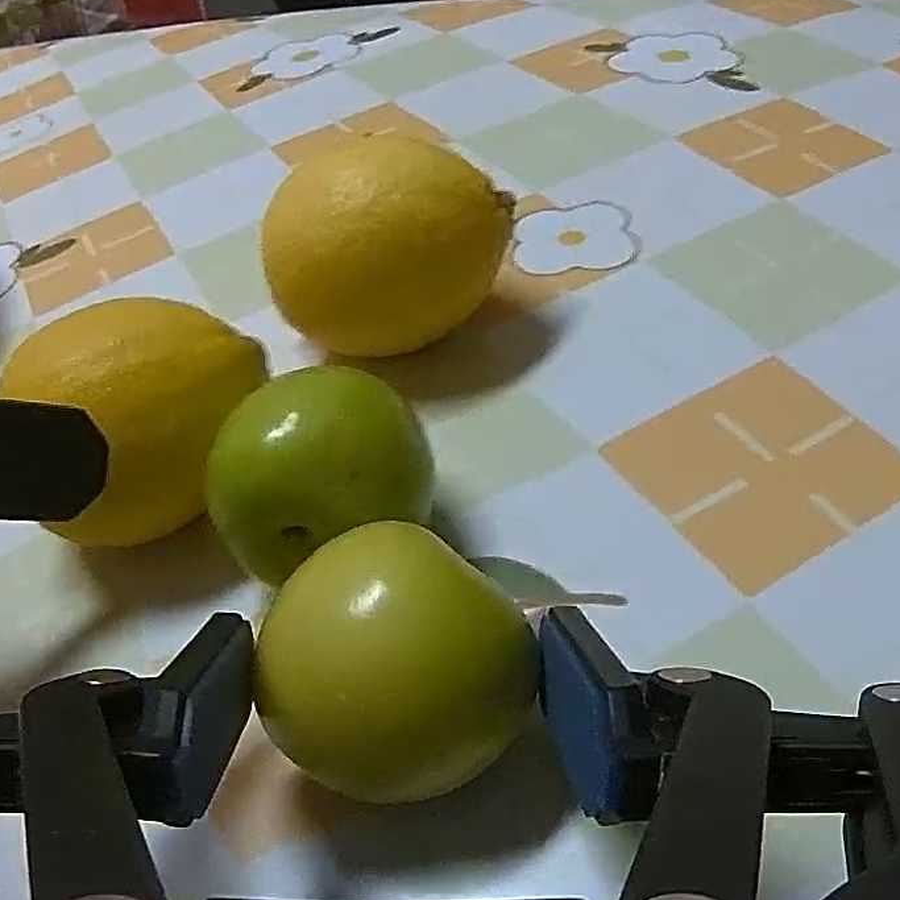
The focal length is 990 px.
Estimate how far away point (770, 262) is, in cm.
26.4
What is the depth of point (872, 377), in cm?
22.3
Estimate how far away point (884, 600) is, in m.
0.177
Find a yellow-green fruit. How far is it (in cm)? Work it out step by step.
Location: (158, 376)
Endpoints: (105, 301), (186, 523)
Apparent size = √((186 - 105)² + (523 - 301)²) = 236 px
True size ≈ 5.4 cm
Distance from the camera = focal length · true size / apparent size = 990 · 5.4 / 236 = 22.7 cm
